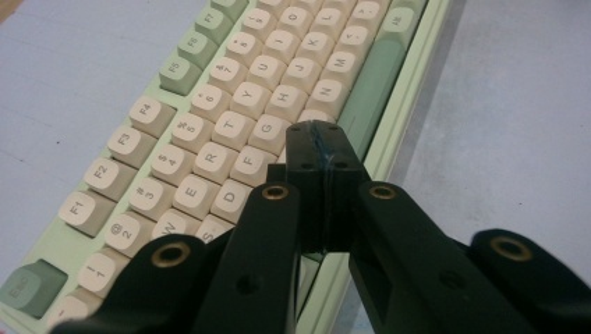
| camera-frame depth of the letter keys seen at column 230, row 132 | 0.148 metres. |
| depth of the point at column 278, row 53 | 0.164 metres. |
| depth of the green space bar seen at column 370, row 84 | 0.147 metres. |
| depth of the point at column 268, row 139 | 0.143 metres. |
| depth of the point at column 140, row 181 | 0.141 metres. |
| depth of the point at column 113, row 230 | 0.134 metres. |
